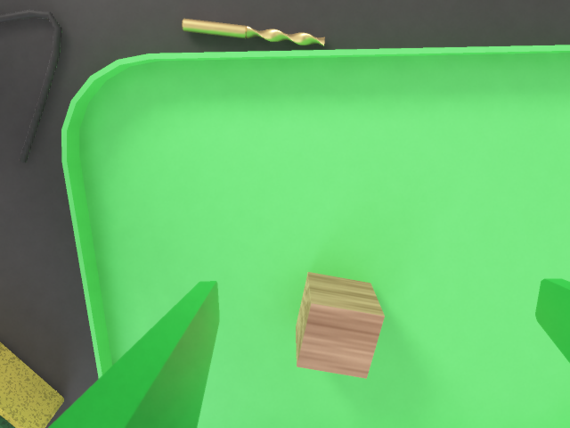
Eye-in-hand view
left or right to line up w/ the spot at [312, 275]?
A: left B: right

A: left

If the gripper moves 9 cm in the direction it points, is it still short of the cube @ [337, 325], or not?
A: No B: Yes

A: No

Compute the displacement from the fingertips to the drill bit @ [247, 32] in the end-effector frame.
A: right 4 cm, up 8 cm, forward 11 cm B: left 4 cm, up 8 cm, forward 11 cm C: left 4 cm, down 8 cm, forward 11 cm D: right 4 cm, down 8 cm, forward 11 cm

B: left 4 cm, up 8 cm, forward 11 cm

